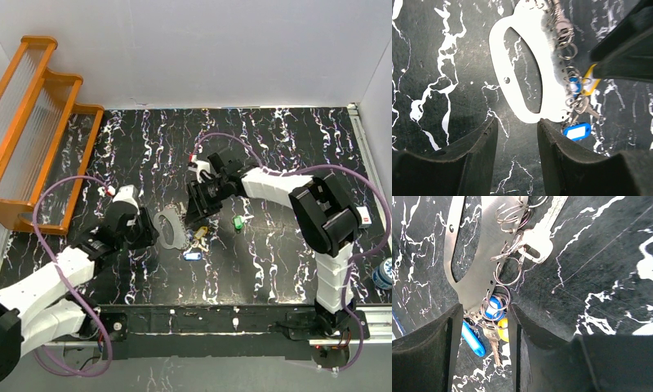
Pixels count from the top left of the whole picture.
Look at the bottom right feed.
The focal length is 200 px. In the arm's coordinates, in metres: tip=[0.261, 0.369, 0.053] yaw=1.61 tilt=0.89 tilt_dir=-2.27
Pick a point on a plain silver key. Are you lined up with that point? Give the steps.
Plain silver key: at (540, 241)
Spot straight below the gripper: (511, 294)
Offset right in the picture ~ 0.026 m
Offset up in the picture ~ 0.049 m
Picture right, in the arm's axes = (cos(yaw), sin(yaw)) = (cos(1.61), sin(1.61)) = (-0.039, 0.999)
Picture up, in the arm's axes = (-sin(yaw), cos(yaw)) = (-0.999, -0.039)
Move = offset right * picture right + offset up * picture up = 0.026 * (-0.039, 0.999) + 0.049 * (-0.999, -0.039) = (-0.050, 0.024) m
Target = tip + move = (0.261, 0.369) + (-0.050, 0.024) = (0.211, 0.393) m
Distance to move = sqrt((-0.050)**2 + 0.024**2) = 0.055 m
Lined up (within 0.02 m)? 0.055 >= 0.02, so no
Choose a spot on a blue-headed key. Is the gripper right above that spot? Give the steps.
Blue-headed key: at (494, 304)
Spot straight below the gripper: (511, 294)
Offset right in the picture ~ -0.018 m
Offset up in the picture ~ -0.013 m
Picture right, in the arm's axes = (cos(yaw), sin(yaw)) = (cos(1.61), sin(1.61)) = (-0.039, 0.999)
Picture up, in the arm's axes = (-sin(yaw), cos(yaw)) = (-0.999, -0.039)
Move = offset right * picture right + offset up * picture up = -0.018 * (-0.039, 0.999) + (-0.013) * (-0.999, -0.039) = (0.014, -0.017) m
Target = tip + move = (0.261, 0.369) + (0.014, -0.017) = (0.275, 0.352) m
Distance to move = sqrt(0.014**2 + (-0.017)**2) = 0.022 m
Lined up (within 0.02 m)? 0.022 >= 0.02, so no
